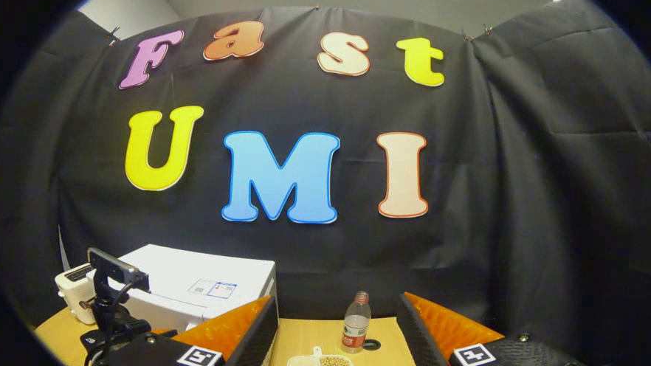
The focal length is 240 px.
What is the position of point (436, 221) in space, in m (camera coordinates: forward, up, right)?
(0.687, -0.134, 0.356)

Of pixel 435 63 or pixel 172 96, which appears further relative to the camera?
pixel 435 63

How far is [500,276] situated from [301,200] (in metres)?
0.719

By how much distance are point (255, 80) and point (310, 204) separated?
0.479 metres

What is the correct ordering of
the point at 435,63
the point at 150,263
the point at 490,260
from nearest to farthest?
the point at 150,263
the point at 490,260
the point at 435,63

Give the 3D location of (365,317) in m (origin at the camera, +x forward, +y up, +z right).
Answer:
(0.453, -0.349, 0.090)

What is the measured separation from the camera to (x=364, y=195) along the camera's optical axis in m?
0.682

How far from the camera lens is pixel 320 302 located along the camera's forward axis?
2.103ft

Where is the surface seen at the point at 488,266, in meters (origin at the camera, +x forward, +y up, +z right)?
(0.626, -0.317, 0.565)

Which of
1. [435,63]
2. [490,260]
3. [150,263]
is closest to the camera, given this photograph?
[150,263]

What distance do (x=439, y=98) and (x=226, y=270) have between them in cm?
88.9

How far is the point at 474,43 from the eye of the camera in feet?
2.315

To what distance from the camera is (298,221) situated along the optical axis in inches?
25.99

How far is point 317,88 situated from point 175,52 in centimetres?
60.0

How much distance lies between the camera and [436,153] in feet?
2.304

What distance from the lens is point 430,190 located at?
0.692m

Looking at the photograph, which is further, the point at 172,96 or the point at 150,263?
the point at 172,96

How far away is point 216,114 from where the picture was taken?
2.122 ft

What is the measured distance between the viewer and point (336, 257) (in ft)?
2.165

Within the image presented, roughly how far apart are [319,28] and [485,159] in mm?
799

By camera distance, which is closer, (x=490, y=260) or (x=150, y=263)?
(x=150, y=263)

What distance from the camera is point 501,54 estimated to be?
59.7cm

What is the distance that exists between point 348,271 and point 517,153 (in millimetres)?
704
